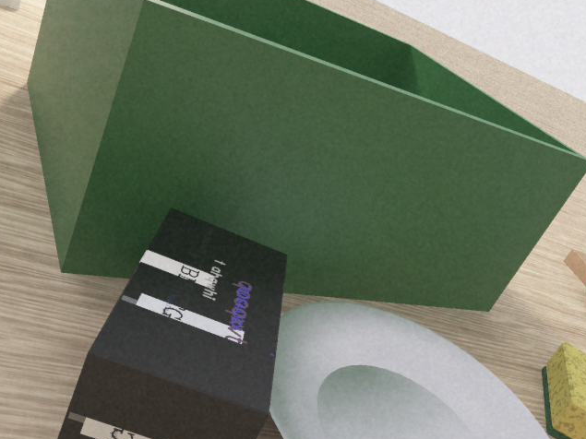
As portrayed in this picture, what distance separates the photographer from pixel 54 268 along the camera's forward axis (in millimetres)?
371

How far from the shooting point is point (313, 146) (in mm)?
391

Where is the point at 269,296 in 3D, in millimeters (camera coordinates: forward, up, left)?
(319, -41, 12)

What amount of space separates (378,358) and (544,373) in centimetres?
18.4

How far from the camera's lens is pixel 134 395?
241mm

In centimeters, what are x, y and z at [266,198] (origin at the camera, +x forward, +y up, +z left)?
(40.0, 1.4, 1.8)

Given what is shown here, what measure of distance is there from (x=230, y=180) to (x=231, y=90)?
5.9 cm

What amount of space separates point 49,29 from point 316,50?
0.281m

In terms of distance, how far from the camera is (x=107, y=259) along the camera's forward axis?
37.8cm

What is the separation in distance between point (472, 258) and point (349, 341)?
0.557 feet

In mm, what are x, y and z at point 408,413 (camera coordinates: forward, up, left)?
(383, -125, -74)

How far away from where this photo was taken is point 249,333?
11.17 inches

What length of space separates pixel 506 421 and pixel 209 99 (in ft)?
0.939

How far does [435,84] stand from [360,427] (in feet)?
1.464

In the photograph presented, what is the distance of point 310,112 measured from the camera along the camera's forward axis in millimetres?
376

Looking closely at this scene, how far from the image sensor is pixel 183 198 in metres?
0.375

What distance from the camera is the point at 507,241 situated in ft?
1.740

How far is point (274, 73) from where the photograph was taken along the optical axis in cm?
35.2
